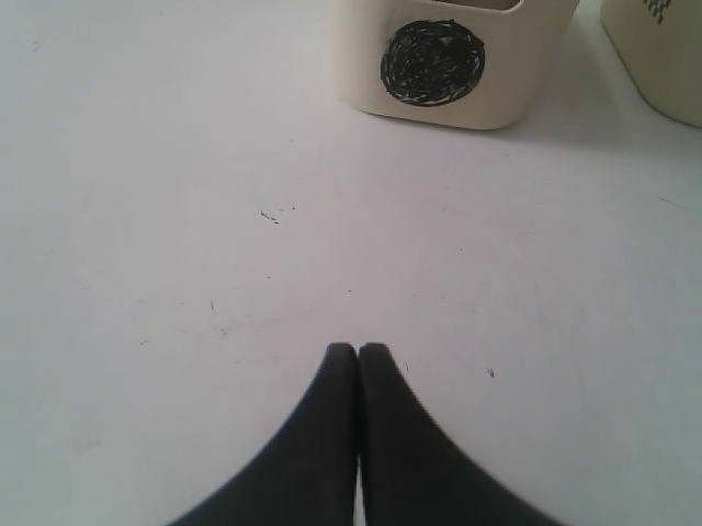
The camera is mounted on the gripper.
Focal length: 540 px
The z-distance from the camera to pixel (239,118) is 15.0 inches.
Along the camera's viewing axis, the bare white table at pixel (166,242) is 11.3 inches out.
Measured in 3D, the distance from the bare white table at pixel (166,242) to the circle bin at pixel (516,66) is 9.7 inches.
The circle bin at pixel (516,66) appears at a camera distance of 14.0 inches.
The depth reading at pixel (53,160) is 12.8 inches.
